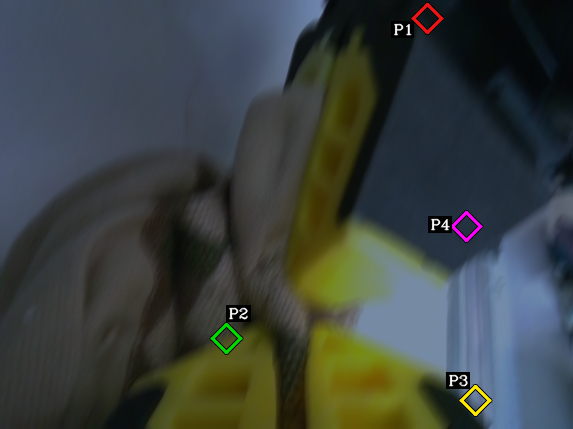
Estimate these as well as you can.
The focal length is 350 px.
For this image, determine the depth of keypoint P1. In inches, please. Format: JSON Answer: {"value_in": 2.6}
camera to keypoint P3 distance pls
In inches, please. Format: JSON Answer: {"value_in": 10.2}
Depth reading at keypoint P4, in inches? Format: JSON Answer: {"value_in": 3.0}
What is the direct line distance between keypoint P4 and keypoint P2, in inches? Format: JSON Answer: {"value_in": 2.4}
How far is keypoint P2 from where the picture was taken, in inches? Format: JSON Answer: {"value_in": 3.3}
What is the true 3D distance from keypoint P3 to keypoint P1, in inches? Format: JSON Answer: {"value_in": 11.3}
